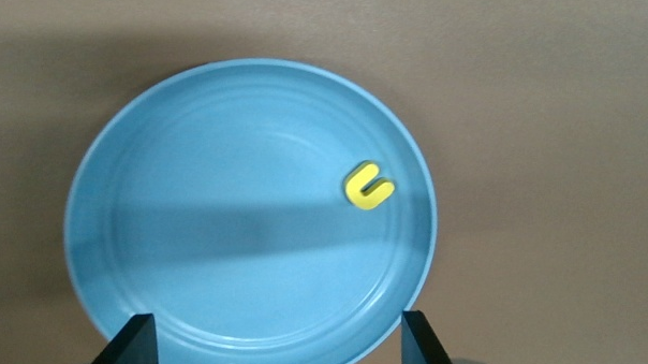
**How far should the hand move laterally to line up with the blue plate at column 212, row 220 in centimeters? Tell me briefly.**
Roughly 4.2 centimetres to the left.

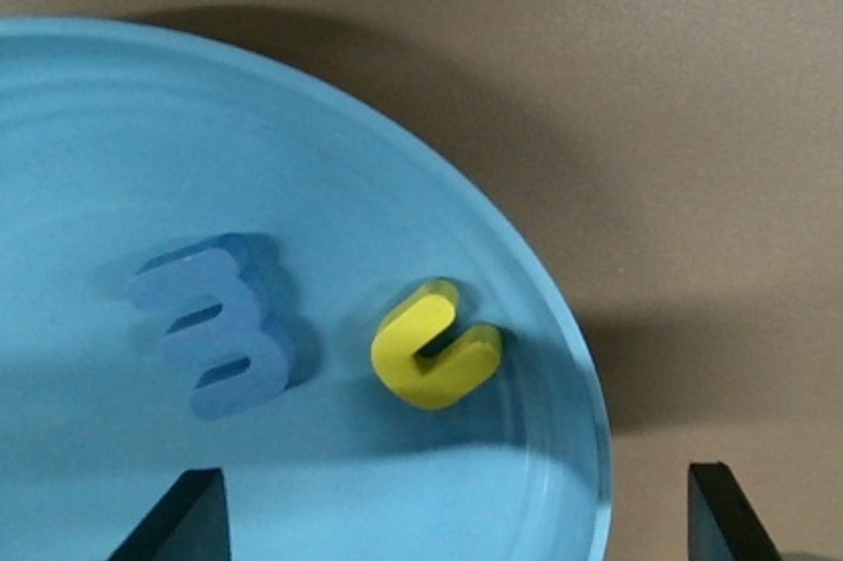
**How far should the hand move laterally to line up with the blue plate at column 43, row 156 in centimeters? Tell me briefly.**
Roughly 8.1 centimetres to the left.

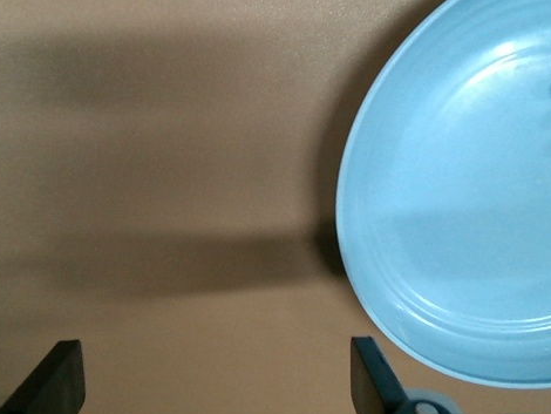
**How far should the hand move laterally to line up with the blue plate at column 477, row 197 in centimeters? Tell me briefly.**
Roughly 11.9 centimetres to the right.

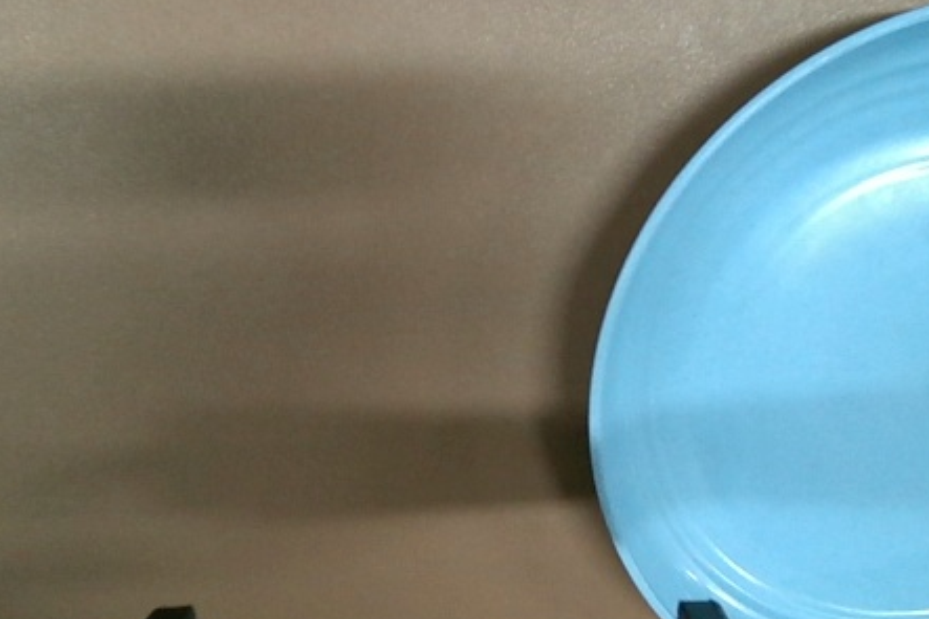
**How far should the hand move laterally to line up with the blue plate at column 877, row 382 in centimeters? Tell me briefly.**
Roughly 11.8 centimetres to the right.

